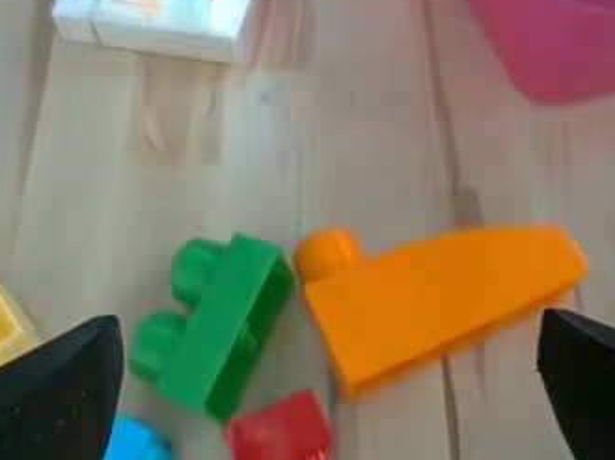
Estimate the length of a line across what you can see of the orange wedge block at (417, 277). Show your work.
Physical size ~ 8.5 cm
Endpoints: (317, 325), (529, 225)
Size in the image = sqrt((529 - 317)**2 + (325 - 225)**2) = 234 px
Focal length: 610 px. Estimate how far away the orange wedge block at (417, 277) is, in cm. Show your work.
Distance from the camera = focal length * physical size / size in the image = 610 * 8.5 / 234 = 22.2 cm
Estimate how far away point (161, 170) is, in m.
0.269
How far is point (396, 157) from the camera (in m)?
0.266
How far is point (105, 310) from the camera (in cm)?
24.4
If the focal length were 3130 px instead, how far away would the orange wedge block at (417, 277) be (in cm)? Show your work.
Distance from the camera = focal length * physical size / size in the image = 3130 * 8.5 / 234 = 113.7 cm
